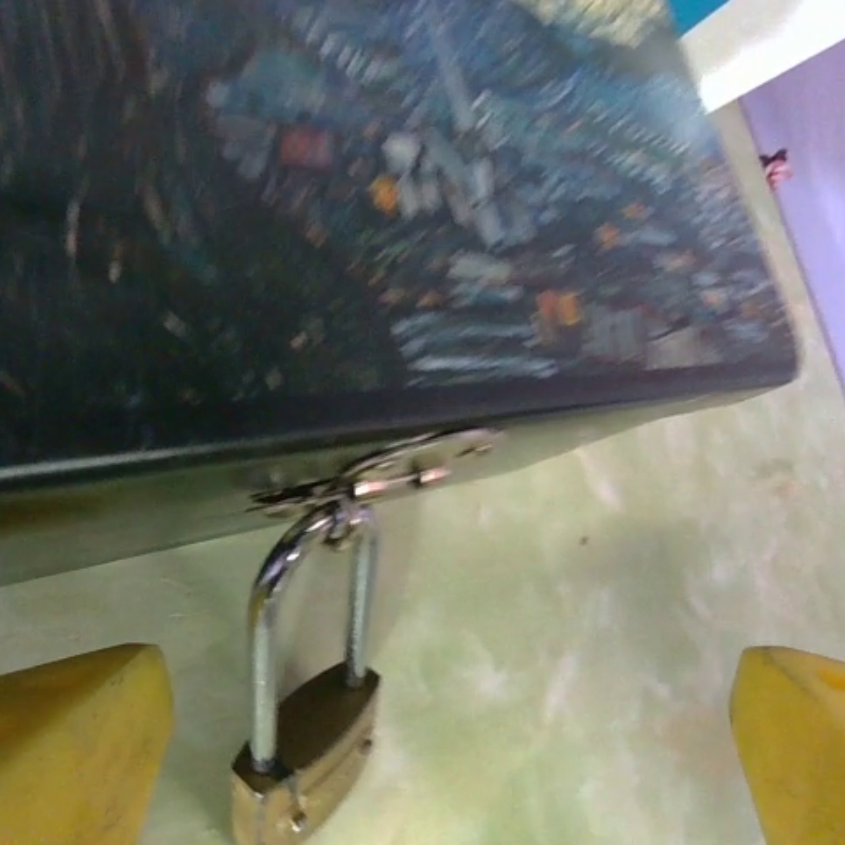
Which direction along the image's vertical axis must the gripper shift to point at the padlock?
Answer:
Down.
Do we move right or left to line up with the padlock?
Answer:
Left.
